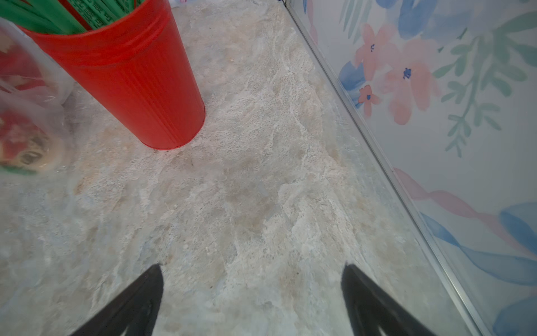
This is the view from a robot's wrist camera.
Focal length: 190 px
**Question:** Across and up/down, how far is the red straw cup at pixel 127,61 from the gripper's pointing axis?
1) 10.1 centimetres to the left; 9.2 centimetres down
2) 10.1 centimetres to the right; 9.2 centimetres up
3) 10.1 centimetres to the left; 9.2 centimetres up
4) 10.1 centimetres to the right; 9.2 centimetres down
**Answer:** 3)

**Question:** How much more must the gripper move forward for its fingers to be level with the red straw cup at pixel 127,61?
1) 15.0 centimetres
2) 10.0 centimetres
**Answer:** 2)

